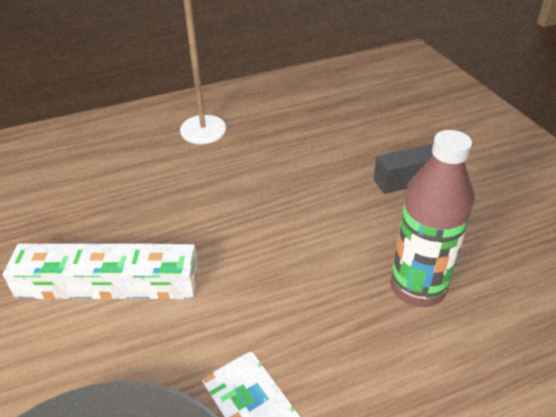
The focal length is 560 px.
The surface at (39, 411) and the box at pixel (103, 271): which one is nearer to the camera?
A: the surface at (39, 411)
B: the box at pixel (103, 271)
A: the surface at (39, 411)
Give me the range from the camera to the block at pixel (400, 167).
A: 68.9 cm
B: 147.3 cm
A: 68.9 cm
In this picture, how far from the camera is the surface at (543, 313)?
A: 57.1 cm
B: 31.7 cm
A: 57.1 cm
